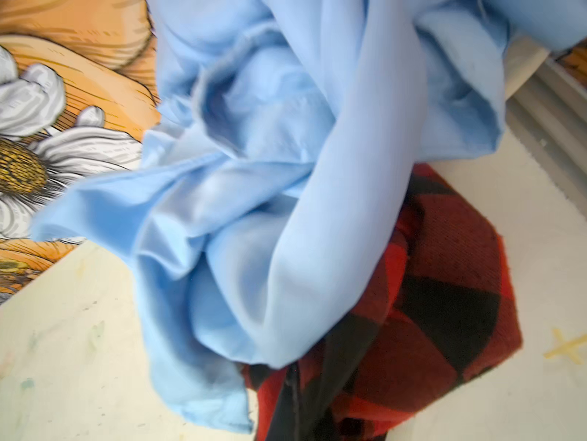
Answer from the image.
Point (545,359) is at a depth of 13.1 cm.
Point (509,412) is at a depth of 13.1 cm.
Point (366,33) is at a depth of 8.7 cm.
